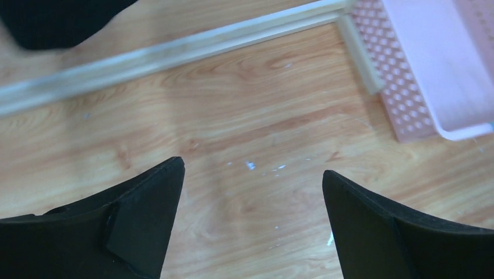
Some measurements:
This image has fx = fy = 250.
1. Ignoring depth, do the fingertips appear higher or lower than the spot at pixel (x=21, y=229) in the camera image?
higher
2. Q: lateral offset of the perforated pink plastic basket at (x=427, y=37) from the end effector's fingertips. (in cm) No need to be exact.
right 28 cm
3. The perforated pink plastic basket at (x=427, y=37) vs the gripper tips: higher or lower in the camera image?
higher
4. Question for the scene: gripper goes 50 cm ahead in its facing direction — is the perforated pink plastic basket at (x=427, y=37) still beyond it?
no
